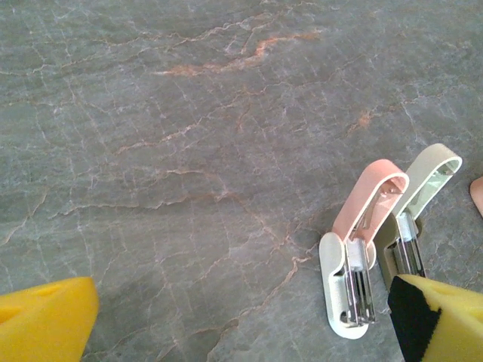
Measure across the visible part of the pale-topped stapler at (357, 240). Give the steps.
Real size ≈ 11.0 cm
Edges: (335, 332), (376, 162)
Apparent size = √((376 − 335)² + (332 − 162)²) = 175 px
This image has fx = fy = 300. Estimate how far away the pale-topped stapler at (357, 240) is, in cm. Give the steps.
Distance = focal length × real size ÷ apparent size = 300 × 11.0 ÷ 175 = 18.9 cm
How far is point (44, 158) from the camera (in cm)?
17.3
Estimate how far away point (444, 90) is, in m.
0.333
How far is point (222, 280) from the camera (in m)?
0.180
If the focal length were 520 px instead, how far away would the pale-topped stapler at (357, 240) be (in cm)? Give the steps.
Distance = focal length × real size ÷ apparent size = 520 × 11.0 ÷ 175 = 32.7 cm
